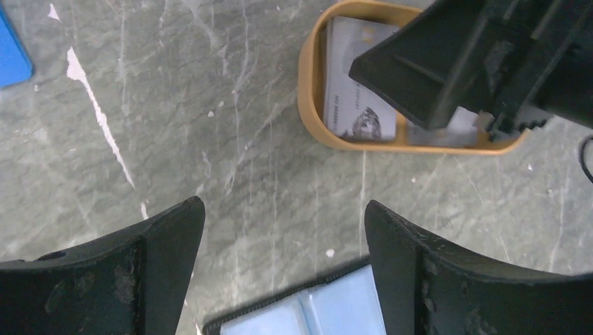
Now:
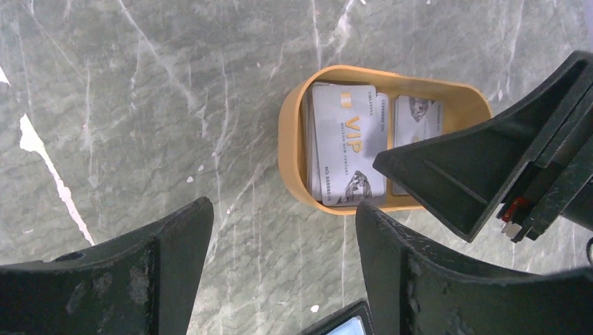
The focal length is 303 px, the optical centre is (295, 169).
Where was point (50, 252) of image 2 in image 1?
[89, 170]
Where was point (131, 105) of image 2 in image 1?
[160, 42]
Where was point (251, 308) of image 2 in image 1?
[266, 244]
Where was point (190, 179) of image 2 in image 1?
[211, 113]
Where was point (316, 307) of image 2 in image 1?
[332, 252]
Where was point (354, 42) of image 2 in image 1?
out of view
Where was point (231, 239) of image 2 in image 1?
[247, 174]
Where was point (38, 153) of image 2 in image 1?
[81, 81]
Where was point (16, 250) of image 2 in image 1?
[62, 165]
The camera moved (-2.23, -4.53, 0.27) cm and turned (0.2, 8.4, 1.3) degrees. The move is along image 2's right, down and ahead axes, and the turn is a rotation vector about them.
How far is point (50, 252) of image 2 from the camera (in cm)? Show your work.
Same point in image 1: (89, 170)
Lens distortion: small
With the camera's turn undone = (89, 170) rotated by (-0.2, -8.4, -1.3) degrees = (16, 177)
Parallax in y = 177 − 252 = -75 px
Pixels from centre = 177 − 169 = 8 px
Depth = (focal length × move down − pixels from centre × move ahead) ÷ parallax = (303 × (-4.53) − 8 × 0.27) ÷ (-75) = (-1372.59 − 2.16) ÷ (-75) = -1374.75 ÷ (-75) = 18.3 cm
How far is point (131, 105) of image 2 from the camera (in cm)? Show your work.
Same point in image 1: (160, 42)
Lens distortion: small
With the camera's turn undone = (160, 42) rotated by (-0.2, -8.4, -1.3) degrees = (100, 37)
Parallax in y = 37 − 105 = -68 px
Pixels from centre = 37 − 169 = -132 px
Depth = (focal length × move down − pixels from centre × move ahead) ÷ parallax = (303 × (-4.53) − (-132) × 0.27) ÷ (-68) = (-1372.59 − (-35.64)) ÷ (-68) = -1336.95 ÷ (-68) = 19.7 cm
